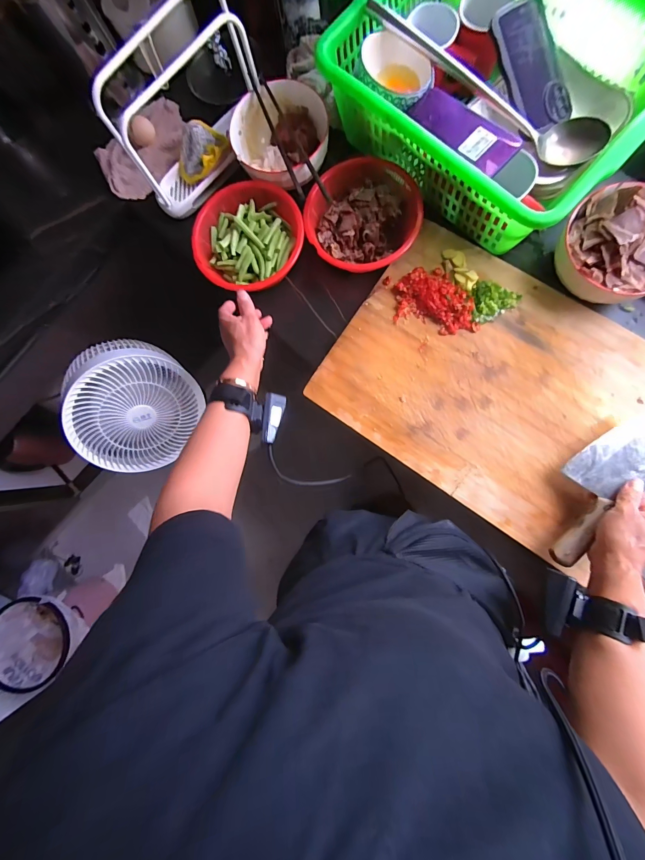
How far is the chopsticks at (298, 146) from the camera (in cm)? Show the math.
Endpoints: (259, 76), (329, 204)
Physical span ≈ 22.3 cm
Span in pixels = √((329 - 259)² + (204 - 76)²) = 146 px
Focal length ≈ 340 px
Depth = focal length × physical span / span in pixels = 340 × 22.3 / 146 = 51.9 cm
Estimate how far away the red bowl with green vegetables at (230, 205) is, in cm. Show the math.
Endpoints: (190, 238), (304, 238)
Physical span ≈ 18.5 cm
Span in pixels = 304 - 190 = 114 px
Depth = focal length × physical span / span in pixels = 340 × 18.5 / 114 = 55.2 cm
